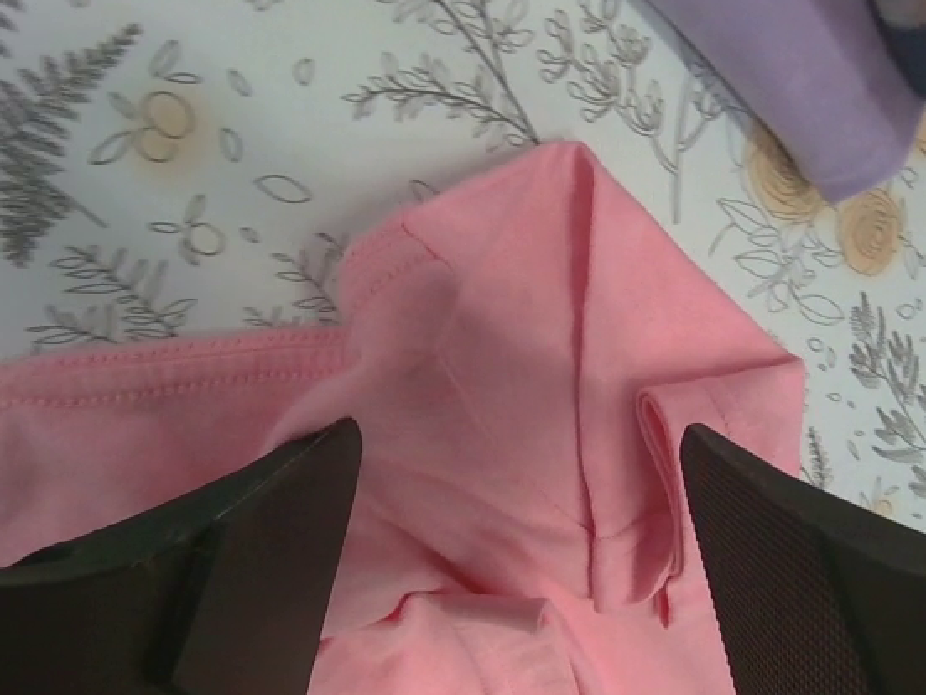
The gripper's remaining advance to be level with the lilac garment seen at (780, 20) is 7.5 cm.
Measured along the approach axis, the fingertips are short of the pink cloth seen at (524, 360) by 2.3 cm.
In this image, the lilac garment seen at (780, 20) sits on the gripper's right.
